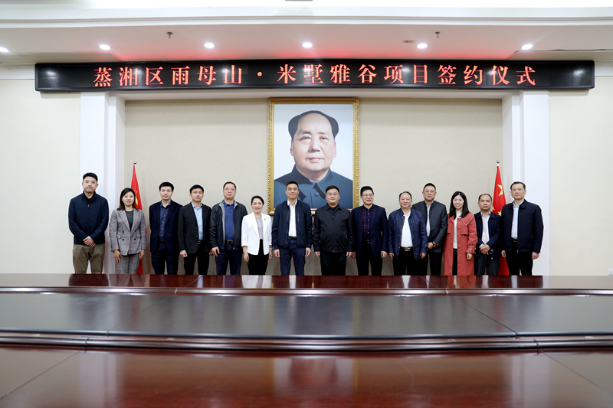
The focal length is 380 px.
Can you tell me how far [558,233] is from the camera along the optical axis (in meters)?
4.64

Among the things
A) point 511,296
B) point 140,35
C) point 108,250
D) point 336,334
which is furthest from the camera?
point 108,250

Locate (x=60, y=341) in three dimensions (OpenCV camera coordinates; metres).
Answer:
(-0.69, 0.39, 1.07)

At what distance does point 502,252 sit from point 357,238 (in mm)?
1648

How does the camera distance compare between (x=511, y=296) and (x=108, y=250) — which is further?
(x=108, y=250)

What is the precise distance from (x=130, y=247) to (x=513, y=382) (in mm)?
4255

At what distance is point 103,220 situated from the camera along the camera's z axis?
4414 mm

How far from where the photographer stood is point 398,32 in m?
3.94

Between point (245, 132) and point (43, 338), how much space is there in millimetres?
4138

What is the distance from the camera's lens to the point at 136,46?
4.23 m

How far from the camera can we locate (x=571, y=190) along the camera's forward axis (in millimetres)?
4637

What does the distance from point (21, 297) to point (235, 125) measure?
371 cm

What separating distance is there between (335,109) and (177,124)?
82.7 inches

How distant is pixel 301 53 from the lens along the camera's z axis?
14.5 feet

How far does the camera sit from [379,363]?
0.94m

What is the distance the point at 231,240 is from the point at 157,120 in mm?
2020

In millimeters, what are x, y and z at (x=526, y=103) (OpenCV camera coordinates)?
(2694, -1232, 4648)

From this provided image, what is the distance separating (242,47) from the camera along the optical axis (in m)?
4.27

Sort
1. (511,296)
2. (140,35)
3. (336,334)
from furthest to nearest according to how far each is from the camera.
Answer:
(140,35) → (511,296) → (336,334)

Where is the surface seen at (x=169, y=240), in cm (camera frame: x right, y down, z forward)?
(-160, 43, 444)

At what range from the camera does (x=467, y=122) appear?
500 cm

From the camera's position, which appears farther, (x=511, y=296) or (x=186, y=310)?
(x=511, y=296)

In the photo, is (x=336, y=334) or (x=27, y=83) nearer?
(x=336, y=334)
